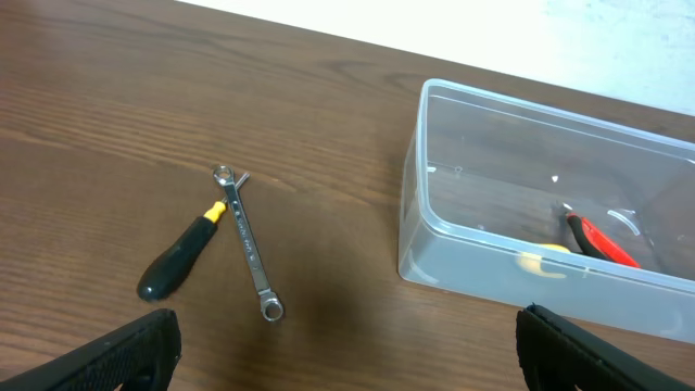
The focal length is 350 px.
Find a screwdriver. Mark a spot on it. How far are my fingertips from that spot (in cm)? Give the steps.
Where the fingertips would meet: at (346, 321), depth ≈ 9.5 cm
Screwdriver: at (165, 275), depth ≈ 26.5 cm
Ahead = object depth − fingertip depth = 26.5 − 9.5 = 17.0 cm
Right of the fingertips ≈ -13.8 cm
Down from the fingertips ≈ 2.6 cm
Total distance = √(ahead² + right² + down²) = √(17.0² + (-13.8)² + 2.6²) = 22.0 cm
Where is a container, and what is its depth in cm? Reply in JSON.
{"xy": [513, 161], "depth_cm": 39.6}
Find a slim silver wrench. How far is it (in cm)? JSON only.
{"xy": [223, 173], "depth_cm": 35.8}
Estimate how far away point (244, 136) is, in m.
0.407
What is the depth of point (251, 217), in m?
0.333
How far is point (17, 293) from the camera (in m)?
0.256
